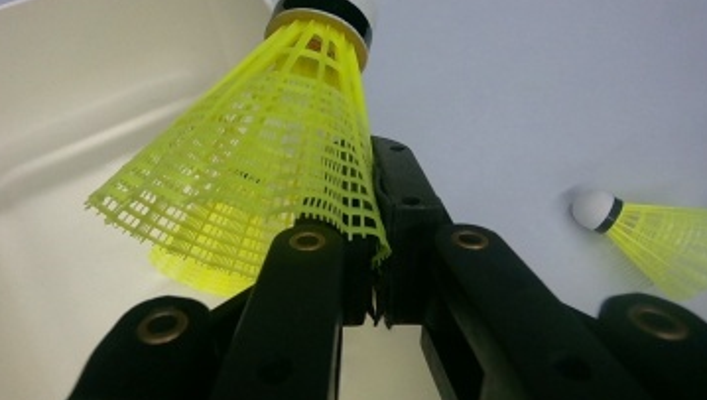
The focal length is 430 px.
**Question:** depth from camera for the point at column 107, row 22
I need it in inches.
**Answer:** The camera is 8.3 inches from the point at column 107, row 22.

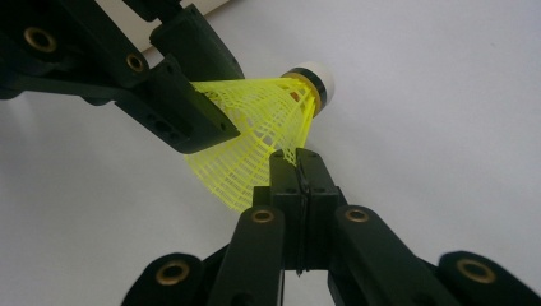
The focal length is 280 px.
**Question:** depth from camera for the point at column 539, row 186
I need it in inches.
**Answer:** The camera is 6.1 inches from the point at column 539, row 186.

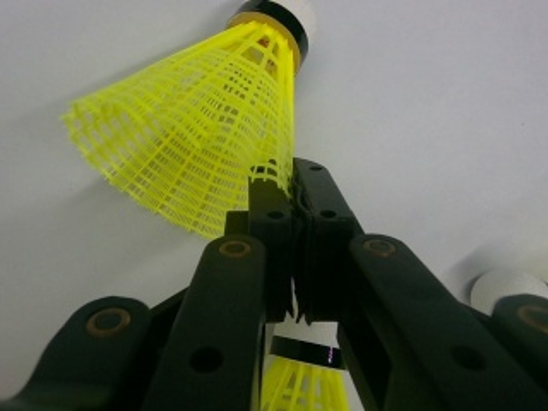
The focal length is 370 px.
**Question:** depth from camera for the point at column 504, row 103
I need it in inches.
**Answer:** The camera is 6.4 inches from the point at column 504, row 103.

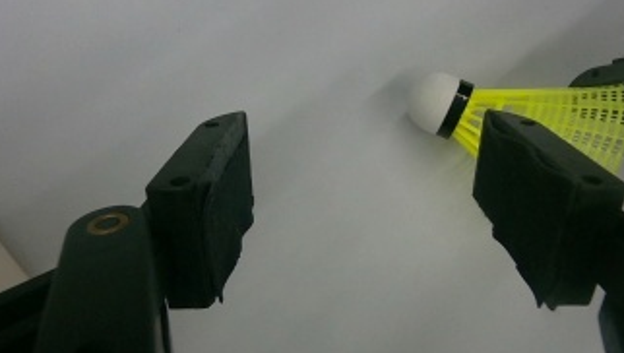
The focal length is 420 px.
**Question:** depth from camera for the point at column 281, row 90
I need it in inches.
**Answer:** The camera is 7.8 inches from the point at column 281, row 90.

